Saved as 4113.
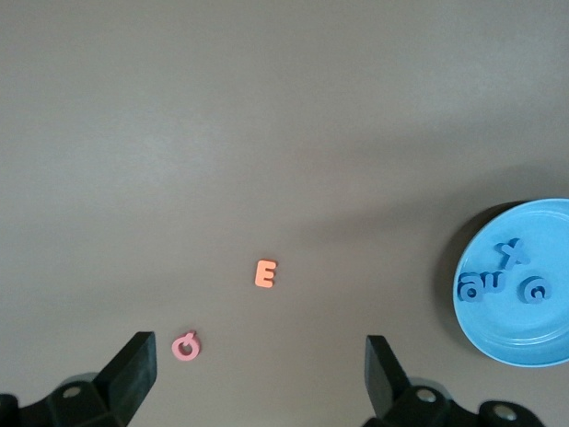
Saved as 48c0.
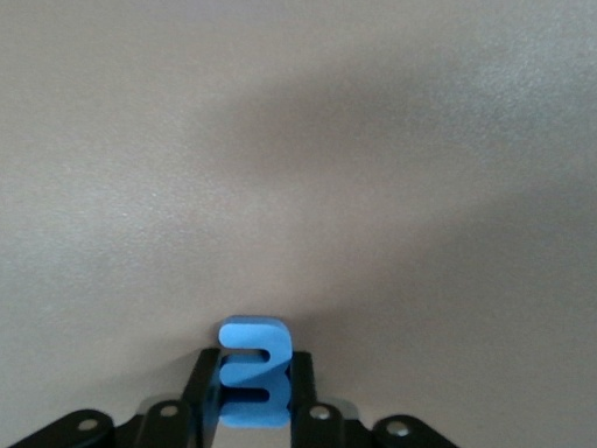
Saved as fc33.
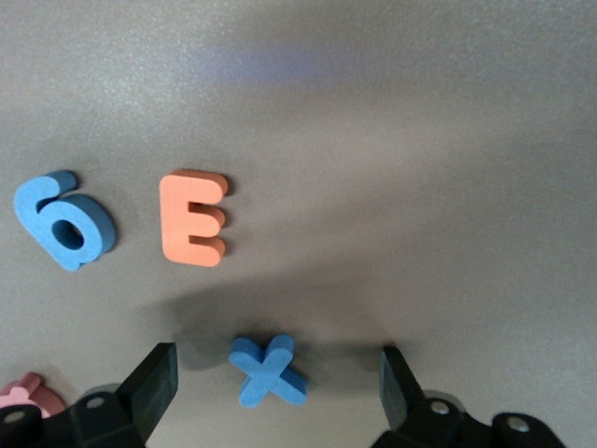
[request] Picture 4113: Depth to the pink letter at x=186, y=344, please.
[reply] 43.2 cm
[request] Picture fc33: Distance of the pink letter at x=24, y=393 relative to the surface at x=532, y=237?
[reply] 21.8 cm
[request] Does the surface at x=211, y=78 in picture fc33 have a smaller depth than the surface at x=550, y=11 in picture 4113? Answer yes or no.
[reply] yes
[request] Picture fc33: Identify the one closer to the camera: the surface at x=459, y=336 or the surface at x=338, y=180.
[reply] the surface at x=338, y=180
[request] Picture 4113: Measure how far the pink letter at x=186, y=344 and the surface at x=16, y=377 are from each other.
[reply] 23.2 cm
